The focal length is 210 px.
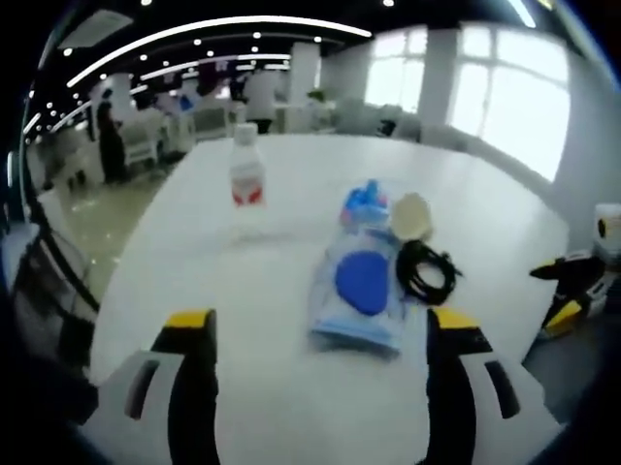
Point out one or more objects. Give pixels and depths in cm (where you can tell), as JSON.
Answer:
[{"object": "white table", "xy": [272, 320], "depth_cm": 21.6}, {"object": "blue disc", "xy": [362, 284], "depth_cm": 25.5}, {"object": "red label", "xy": [254, 195], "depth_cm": 28.4}, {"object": "coiled black cable", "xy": [424, 270]}]

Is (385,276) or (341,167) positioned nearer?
(385,276)

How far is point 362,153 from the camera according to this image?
801 mm

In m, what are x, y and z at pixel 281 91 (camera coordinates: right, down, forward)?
(-0.853, -3.156, 3.955)

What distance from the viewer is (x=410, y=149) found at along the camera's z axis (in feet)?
3.359

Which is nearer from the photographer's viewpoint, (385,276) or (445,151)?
(385,276)

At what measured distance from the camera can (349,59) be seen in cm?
373.5

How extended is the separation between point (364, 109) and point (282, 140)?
6.887 ft

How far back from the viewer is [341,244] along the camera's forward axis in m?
0.311

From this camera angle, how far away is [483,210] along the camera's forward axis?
1.689 ft

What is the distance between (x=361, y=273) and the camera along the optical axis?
0.887ft

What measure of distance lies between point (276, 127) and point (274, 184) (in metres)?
2.899

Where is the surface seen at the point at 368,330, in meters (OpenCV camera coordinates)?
(0.053, 0.110, 0.199)

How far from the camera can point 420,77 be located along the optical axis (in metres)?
2.363

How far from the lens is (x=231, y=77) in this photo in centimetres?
219.2

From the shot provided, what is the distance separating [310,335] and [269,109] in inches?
107.14

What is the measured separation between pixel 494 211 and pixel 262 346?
0.774 meters

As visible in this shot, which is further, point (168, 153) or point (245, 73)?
point (168, 153)
